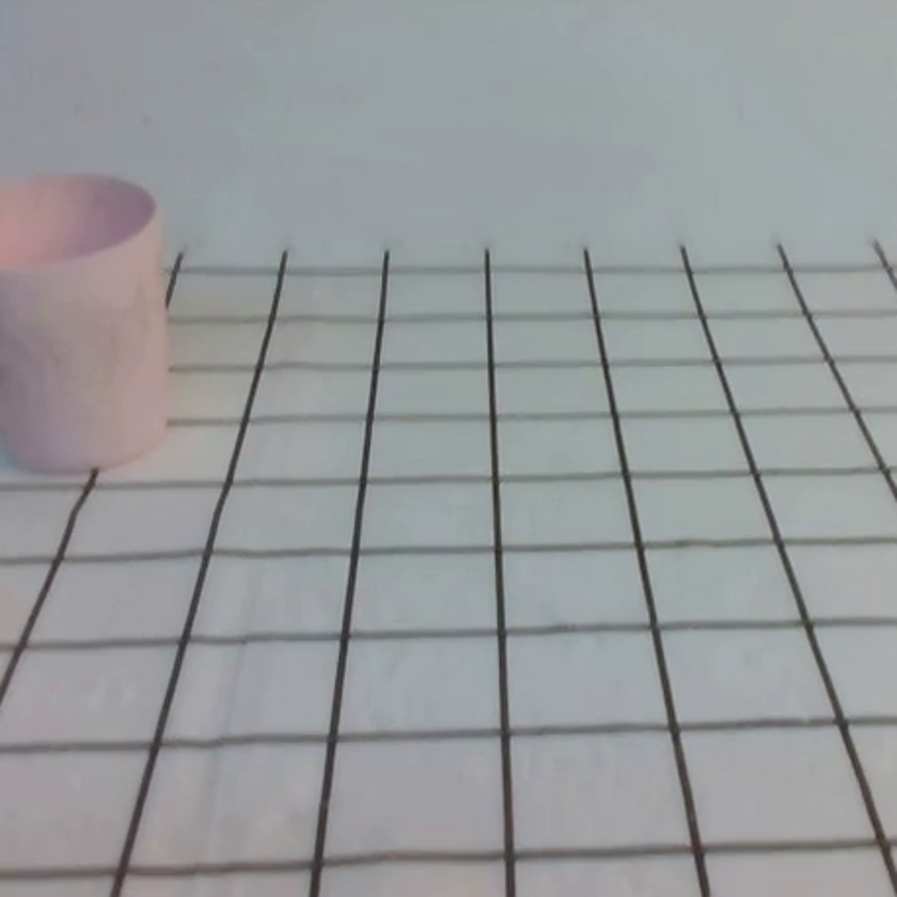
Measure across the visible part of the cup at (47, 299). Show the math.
Physical span ≈ 11.1 cm
Endpoints: (35, 176), (64, 471)
Span in the image = √((64 - 35)² + (471 - 176)²) = 296 px
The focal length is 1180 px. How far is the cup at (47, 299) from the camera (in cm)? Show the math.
Distance from the camera = focal length × physical span / span in the image = 1180 × 11.1 / 296 = 44.2 cm
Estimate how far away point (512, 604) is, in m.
0.400
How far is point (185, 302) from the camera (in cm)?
55.1
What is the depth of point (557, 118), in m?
0.564
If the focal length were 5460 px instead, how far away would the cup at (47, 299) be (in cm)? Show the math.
Distance from the camera = focal length × physical span / span in the image = 5460 × 11.1 / 296 = 204.8 cm
